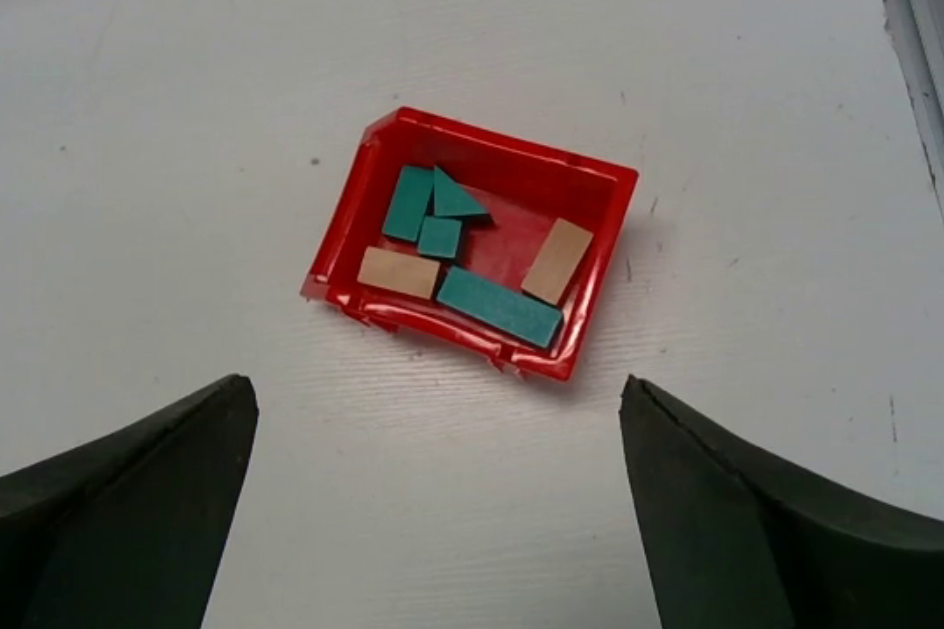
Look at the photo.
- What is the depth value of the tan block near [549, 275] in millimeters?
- 411 mm
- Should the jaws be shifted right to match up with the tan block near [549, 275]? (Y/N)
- Y
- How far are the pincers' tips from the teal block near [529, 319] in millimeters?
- 253 mm
